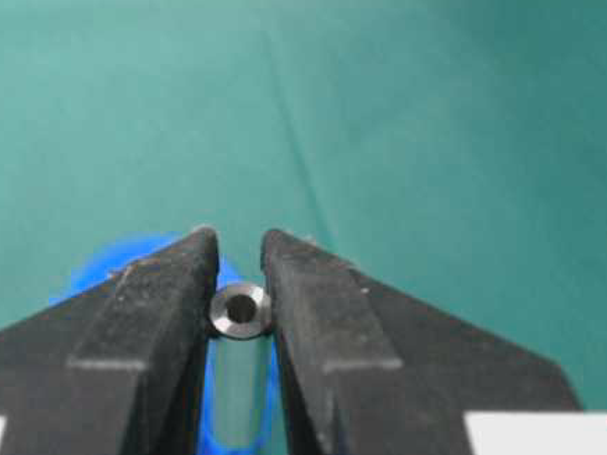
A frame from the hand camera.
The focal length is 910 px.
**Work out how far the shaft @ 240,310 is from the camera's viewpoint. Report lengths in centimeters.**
Approx. 15 cm.

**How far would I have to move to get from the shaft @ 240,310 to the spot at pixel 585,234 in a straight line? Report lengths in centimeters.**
Approx. 21 cm.

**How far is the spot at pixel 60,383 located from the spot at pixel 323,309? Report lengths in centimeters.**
Approx. 3 cm.

